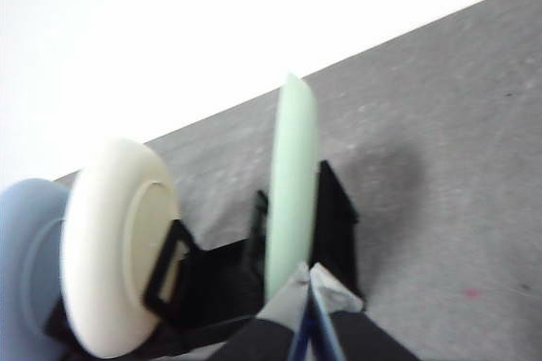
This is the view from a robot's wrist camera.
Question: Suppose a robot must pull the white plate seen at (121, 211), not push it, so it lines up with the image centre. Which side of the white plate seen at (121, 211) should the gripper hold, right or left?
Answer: right

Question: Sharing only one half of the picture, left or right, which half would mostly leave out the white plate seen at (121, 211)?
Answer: right

